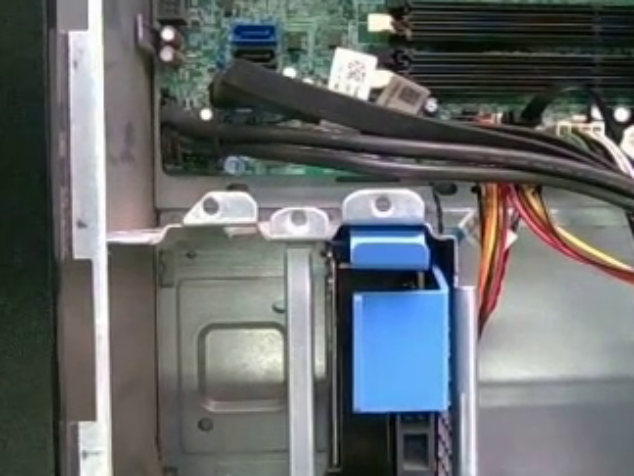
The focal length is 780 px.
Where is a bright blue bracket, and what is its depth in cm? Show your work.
Position in the image: (404, 330)
Edges: (398, 227), (403, 411)
Apparent size = √((403 - 398)² + (411 - 227)²) = 184 px
Actual size ≈ 4.0 cm
Depth = focal length × actual size / apparent size = 780 × 4.0 / 184 = 17.0 cm
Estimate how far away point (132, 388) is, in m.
0.272
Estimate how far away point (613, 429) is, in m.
0.338
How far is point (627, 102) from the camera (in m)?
0.312
